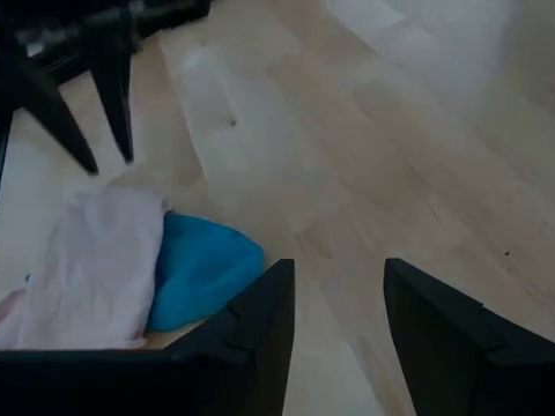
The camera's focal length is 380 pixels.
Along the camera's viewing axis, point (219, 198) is 291 mm out.
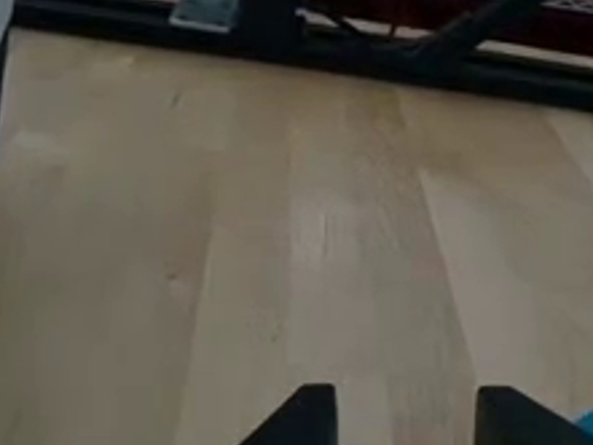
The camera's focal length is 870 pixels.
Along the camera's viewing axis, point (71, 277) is 406 mm out.
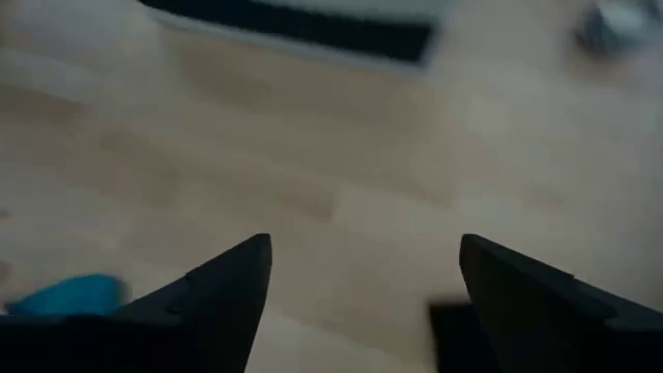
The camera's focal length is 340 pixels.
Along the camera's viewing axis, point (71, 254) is 320 mm out.
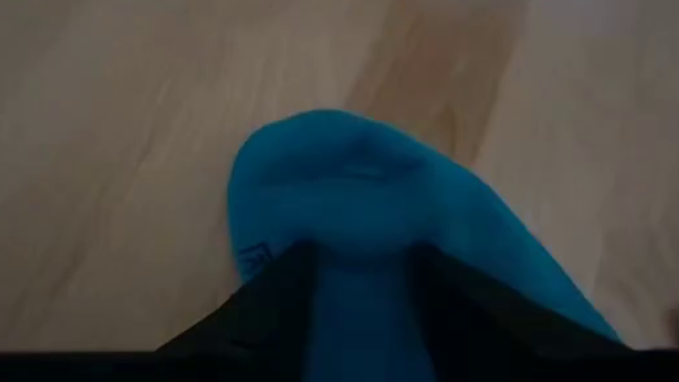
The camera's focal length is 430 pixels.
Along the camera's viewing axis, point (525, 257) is 113 mm out.
